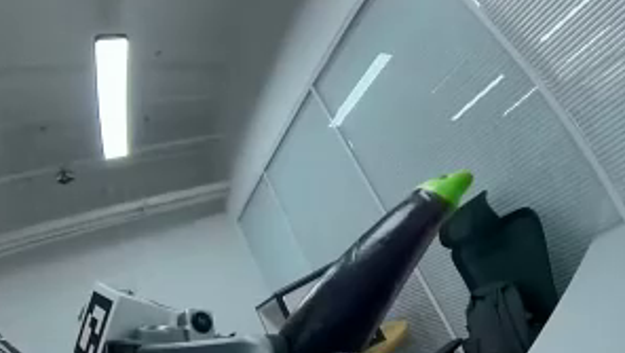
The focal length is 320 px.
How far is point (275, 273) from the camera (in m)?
3.38
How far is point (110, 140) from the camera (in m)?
2.15
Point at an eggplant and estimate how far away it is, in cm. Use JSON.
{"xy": [372, 263], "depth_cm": 15.4}
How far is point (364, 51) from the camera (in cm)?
178.6
